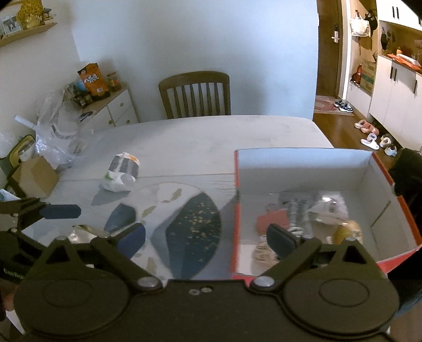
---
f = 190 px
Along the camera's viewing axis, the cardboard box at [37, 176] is 43 centimeters out.
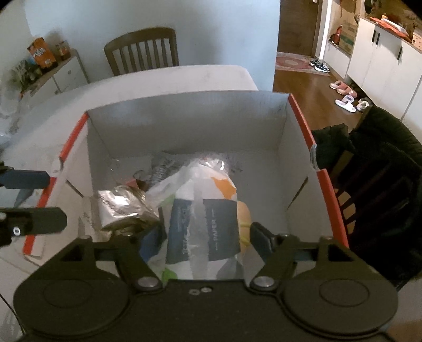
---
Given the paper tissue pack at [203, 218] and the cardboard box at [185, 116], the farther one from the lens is the cardboard box.
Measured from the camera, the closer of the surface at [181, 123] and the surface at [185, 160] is the surface at [181, 123].
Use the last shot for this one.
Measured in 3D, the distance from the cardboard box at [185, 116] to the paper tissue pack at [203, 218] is 17 centimeters.
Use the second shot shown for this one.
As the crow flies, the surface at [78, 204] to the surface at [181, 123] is 18 centimeters.
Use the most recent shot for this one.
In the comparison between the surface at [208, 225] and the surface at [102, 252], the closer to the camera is the surface at [102, 252].
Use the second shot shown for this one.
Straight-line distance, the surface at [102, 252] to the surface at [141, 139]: 23 centimeters.
